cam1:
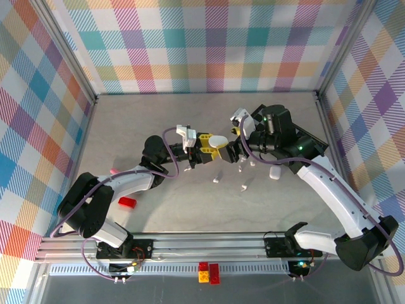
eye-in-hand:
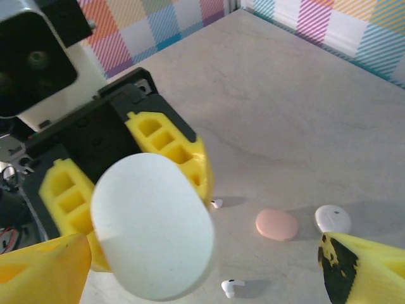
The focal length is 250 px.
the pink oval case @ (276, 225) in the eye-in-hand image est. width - 0.06 meters
